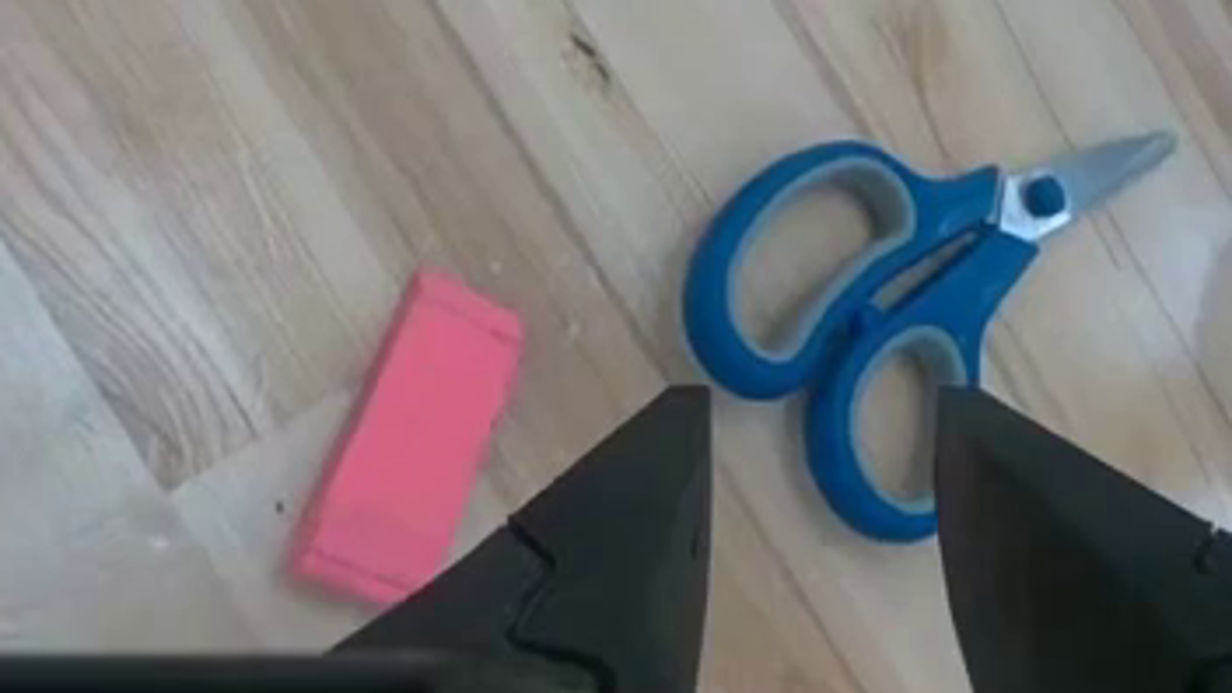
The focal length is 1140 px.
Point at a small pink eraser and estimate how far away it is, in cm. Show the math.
Position in the image: (383, 516)
Endpoints: (351, 592), (484, 298)
Apparent span = sqrt((484 - 351)^2 + (592 - 298)^2) = 323 px
True span: about 4.7 cm
Depth = focal length * true span / apparent span = 1140 * 4.7 / 323 = 16.6 cm
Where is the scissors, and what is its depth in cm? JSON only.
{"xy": [981, 211], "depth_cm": 25.4}
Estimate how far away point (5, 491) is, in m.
0.138
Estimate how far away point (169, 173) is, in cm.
16.1
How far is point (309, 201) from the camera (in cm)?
17.3
